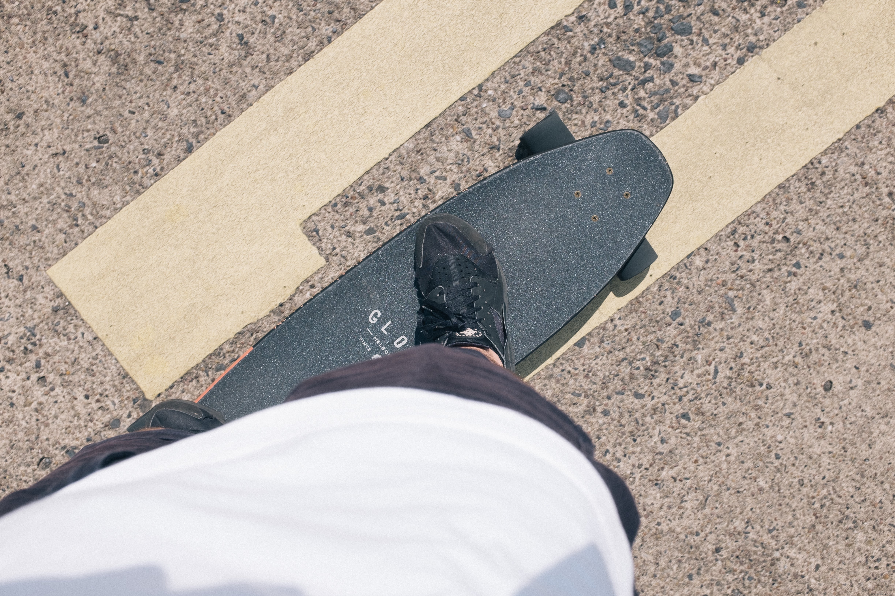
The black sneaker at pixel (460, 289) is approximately 0.109 m in width.
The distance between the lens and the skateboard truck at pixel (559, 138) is 0.756 m.
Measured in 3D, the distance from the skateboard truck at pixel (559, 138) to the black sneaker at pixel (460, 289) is 0.226 m.
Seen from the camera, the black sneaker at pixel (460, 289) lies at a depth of 0.754 m.
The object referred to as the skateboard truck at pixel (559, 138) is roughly 0.229 m long.
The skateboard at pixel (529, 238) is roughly 0.217 m across.
